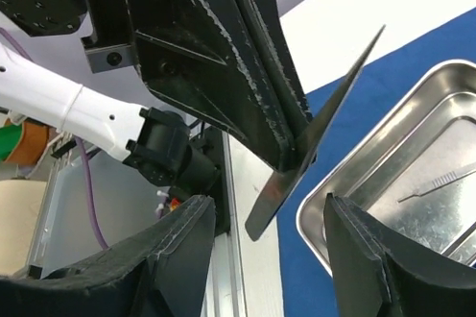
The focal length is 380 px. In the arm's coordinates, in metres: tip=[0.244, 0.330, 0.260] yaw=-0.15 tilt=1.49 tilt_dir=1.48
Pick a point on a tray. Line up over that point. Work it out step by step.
Tray: pixel (464, 112)
Spot straight below the gripper: (435, 309)
Gap right in the image: about 0.074 m
Gap up in the image: about 0.182 m
Image right, in the arm's axes = (cos(yaw), sin(yaw)) = (cos(-0.15), sin(-0.15)) = (0.989, -0.149)
Image up, in the arm's axes = (-sin(yaw), cos(yaw)) = (0.149, 0.989)
Move = gap right * image right + gap up * image up = 0.074 * (0.989, -0.149) + 0.182 * (0.149, 0.989) = (0.100, 0.169) m
New position = tip + move = (0.244, 0.330) + (0.100, 0.169) = (0.344, 0.499) m
Length of the move = sqrt(0.100^2 + 0.169^2) = 0.196 m
Lined up to begin with (within 0.02 m)? 0.196 >= 0.02, so no
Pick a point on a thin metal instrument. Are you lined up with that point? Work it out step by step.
Thin metal instrument: pixel (449, 178)
Spot straight below the gripper: (435, 309)
Gap right in the image: about 0.041 m
Gap up in the image: about 0.115 m
Image right, in the arm's axes = (cos(yaw), sin(yaw)) = (cos(-0.15), sin(-0.15)) = (0.989, -0.149)
Image up, in the arm's axes = (-sin(yaw), cos(yaw)) = (0.149, 0.989)
Move = gap right * image right + gap up * image up = 0.041 * (0.989, -0.149) + 0.115 * (0.149, 0.989) = (0.058, 0.108) m
New position = tip + move = (0.244, 0.330) + (0.058, 0.108) = (0.302, 0.438) m
Length of the move = sqrt(0.058^2 + 0.108^2) = 0.123 m
Lined up (within 0.02 m)? 0.123 >= 0.02, so no
